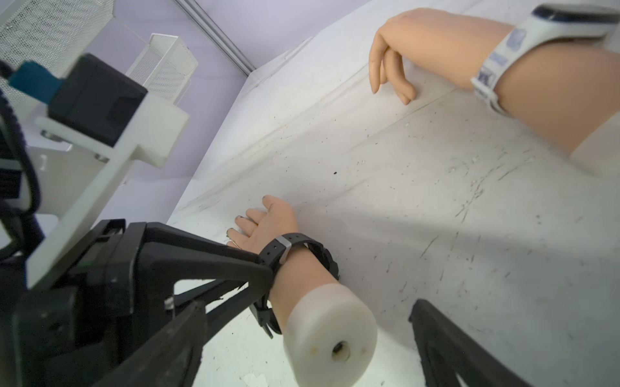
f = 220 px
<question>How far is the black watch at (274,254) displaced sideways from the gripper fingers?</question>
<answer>25mm left</answer>
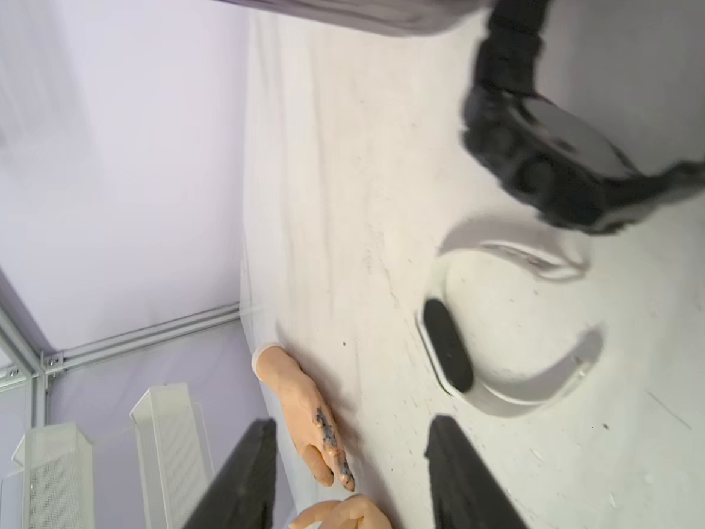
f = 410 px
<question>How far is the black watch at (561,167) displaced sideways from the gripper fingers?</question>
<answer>54mm right</answer>
